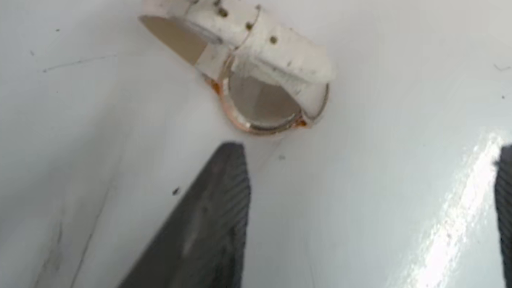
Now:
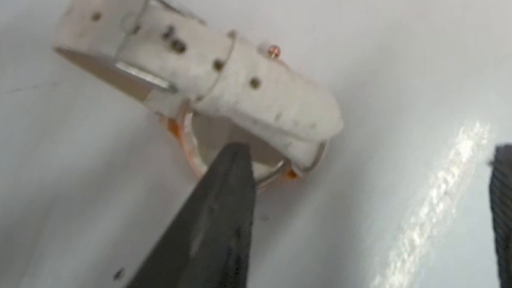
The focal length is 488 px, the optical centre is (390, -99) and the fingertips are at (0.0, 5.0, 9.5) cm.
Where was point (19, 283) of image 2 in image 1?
[106, 197]
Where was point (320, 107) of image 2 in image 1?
[319, 59]
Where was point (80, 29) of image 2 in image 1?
[160, 1]
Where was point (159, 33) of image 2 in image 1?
[211, 3]
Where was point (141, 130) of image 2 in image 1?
[193, 86]
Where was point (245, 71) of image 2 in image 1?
[267, 31]
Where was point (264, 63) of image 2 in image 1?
[279, 27]
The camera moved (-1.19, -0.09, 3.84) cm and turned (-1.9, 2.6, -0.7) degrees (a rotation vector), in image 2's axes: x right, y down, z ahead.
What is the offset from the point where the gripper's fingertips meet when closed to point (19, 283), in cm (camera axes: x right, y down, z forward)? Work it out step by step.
In image 1: (106, 197)
Lens distortion: small
Corrected for the turn = (106, 197) rotated by (1.9, -2.6, 0.7) degrees = (78, 180)
Shift in y = 180 - 283 = -103 px
Pixels from centre = 180 - (-99) = 279 px
Depth = (focal length * move down - pixels from centre * move ahead) / shift = (488 * (-0.09) - 279 * 3.84) / (-103) = (-43.92 - 1071.36) / (-103) = -1115.28 / (-103) = 10.8 cm
Right of the camera: about -8.2 cm
Down from the camera: about 7.9 cm
Offset = (right, down, depth) - fingertips = (-8.2, 7.9, 10.8) - (0.0, 5.0, 9.5) = (-8.2, 2.9, 1.3) cm
Would the fingertips close on that exact spot? no
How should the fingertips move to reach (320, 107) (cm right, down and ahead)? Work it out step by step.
In image 1: (319, 59)
Lens distortion: small
Corrected for the turn = (319, 59) rotated by (1.9, -2.6, 0.7) degrees = (295, 41)
Shift in y = 41 - 107 = -66 px
Pixels from centre = 41 - (-99) = 140 px
Depth = (focal length * move down - pixels from centre * move ahead) / shift = (488 * (-0.09) - 140 * 3.84) / (-66) = (-43.92 - 537.6) / (-66) = -581.52 / (-66) = 8.8 cm
Right of the camera: about -1.3 cm
Down from the camera: about 3.5 cm
Offset = (right, down, depth) - fingertips = (-1.3, 3.5, 8.8) - (0.0, 5.0, 9.5) = (-1.3, -1.5, -0.7) cm
Would the fingertips close on that exact spot? maybe
